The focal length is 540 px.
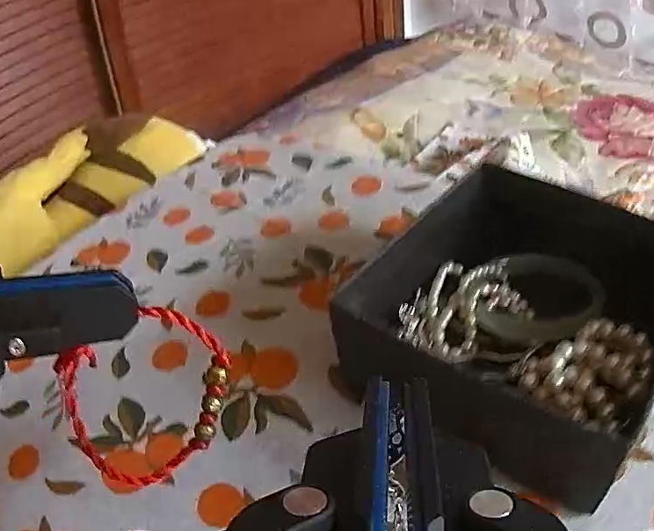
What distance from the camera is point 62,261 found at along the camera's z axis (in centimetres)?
36.0

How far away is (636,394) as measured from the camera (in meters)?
0.183

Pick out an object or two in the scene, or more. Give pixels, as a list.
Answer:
- dark bangle (541, 289)
- red cord bracelet (154, 395)

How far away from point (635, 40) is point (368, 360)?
1.995m

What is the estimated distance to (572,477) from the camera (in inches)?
6.60

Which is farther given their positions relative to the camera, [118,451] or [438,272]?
[438,272]

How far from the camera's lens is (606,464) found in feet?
0.495

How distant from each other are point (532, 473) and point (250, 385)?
13.6 centimetres

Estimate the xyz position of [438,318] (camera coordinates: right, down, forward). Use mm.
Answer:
(51, 25, 246)

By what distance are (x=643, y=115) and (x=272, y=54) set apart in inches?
31.56

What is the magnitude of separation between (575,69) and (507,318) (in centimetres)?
116.4

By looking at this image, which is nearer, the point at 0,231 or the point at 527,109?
the point at 0,231

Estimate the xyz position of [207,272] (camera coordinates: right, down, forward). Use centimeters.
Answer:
(-7.3, 0.4, 32.6)

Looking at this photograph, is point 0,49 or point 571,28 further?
point 571,28

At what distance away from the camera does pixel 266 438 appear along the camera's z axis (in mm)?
232

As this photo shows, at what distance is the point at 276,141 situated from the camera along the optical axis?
0.444 metres

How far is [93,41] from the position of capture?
31.92 inches

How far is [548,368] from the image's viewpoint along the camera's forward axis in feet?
0.631
